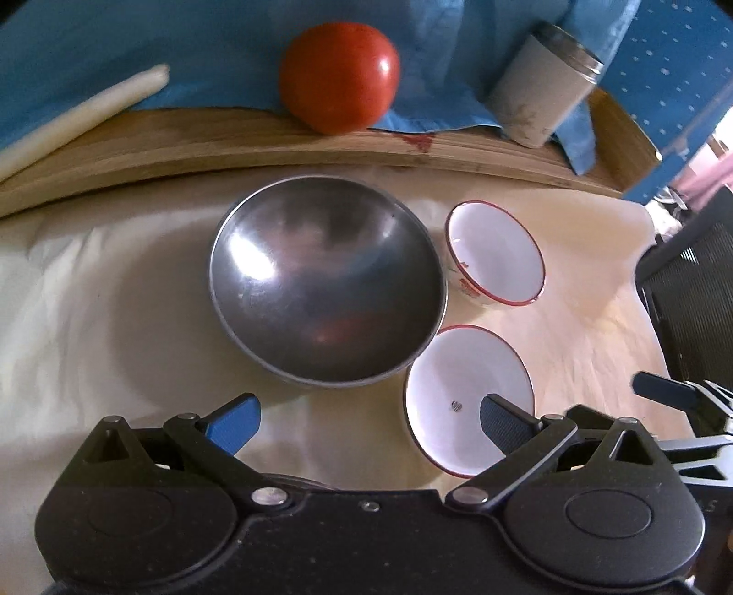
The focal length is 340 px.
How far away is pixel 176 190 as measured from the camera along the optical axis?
194mm

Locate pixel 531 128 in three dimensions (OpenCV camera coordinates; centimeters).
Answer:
(13.1, -16.0, 23.3)

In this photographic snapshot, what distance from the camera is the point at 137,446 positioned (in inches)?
2.62

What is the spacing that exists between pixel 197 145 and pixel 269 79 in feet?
0.220

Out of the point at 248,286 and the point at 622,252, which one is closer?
the point at 248,286

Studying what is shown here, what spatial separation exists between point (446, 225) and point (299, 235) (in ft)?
0.327

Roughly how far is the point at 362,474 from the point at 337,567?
144mm

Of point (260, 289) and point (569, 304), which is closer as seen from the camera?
point (260, 289)

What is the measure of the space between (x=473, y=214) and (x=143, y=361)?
0.246 m

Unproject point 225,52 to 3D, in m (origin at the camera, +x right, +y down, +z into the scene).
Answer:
(-0.095, -0.171, 0.155)

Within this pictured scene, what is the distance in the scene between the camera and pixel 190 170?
157 mm

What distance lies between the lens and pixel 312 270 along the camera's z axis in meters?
0.190

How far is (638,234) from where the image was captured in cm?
30.0

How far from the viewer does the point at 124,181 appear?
14.2 cm

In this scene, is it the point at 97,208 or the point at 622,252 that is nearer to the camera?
the point at 97,208

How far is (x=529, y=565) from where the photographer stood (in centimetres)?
4.0

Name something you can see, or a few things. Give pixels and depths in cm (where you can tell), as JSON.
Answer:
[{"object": "pale stick", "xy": [82, 120]}, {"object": "white cylinder canister", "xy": [544, 86], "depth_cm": 19.7}, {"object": "tomato", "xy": [339, 86], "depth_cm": 14.6}, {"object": "wooden board", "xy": [229, 141], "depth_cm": 16.0}, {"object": "cream cloth", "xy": [91, 310], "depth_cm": 15.8}, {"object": "steel bowl", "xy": [327, 282], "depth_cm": 19.1}]

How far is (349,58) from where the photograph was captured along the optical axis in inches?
5.34
